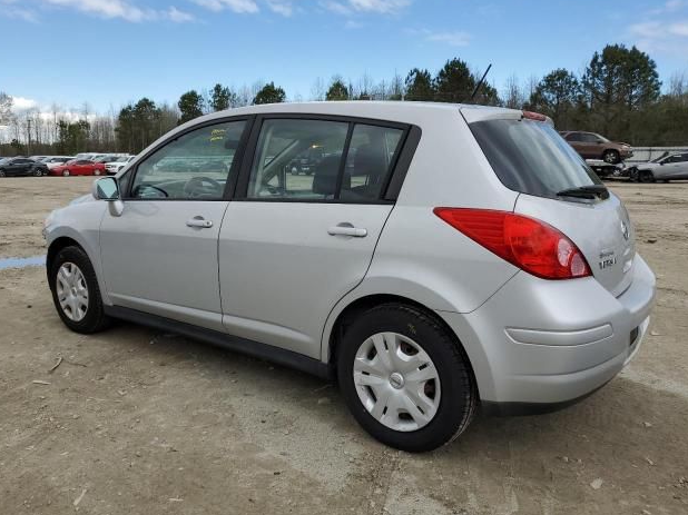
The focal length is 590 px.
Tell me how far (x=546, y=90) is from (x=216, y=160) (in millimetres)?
60640

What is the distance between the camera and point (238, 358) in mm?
4263

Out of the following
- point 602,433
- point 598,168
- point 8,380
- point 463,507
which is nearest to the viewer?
point 463,507

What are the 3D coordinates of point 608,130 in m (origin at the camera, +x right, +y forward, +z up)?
(22.55, 50.44, 10.82)

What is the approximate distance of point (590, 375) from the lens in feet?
8.44

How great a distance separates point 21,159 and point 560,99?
47.7m

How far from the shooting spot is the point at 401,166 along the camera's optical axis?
291cm

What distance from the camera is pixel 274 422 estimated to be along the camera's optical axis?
329cm

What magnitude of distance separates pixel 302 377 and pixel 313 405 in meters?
0.44

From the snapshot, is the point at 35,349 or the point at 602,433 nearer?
the point at 602,433

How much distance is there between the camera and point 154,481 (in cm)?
271

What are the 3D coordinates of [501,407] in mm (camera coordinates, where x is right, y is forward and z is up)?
(698, 2627, -666)

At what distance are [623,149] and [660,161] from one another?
189 centimetres

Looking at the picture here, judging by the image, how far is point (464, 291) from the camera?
2.61 m

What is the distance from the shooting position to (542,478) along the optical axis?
9.03 ft

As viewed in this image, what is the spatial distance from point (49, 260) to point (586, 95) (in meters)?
59.1

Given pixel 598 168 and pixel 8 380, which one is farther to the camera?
pixel 598 168

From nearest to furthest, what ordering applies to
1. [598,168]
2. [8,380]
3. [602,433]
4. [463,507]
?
[463,507], [602,433], [8,380], [598,168]

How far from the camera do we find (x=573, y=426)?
3.27 metres

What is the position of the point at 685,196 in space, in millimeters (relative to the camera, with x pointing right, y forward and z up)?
(10904, 18908, 1958)

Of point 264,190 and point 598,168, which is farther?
point 598,168

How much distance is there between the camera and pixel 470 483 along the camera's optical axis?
2707 millimetres

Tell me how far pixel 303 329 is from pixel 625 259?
1.72 m
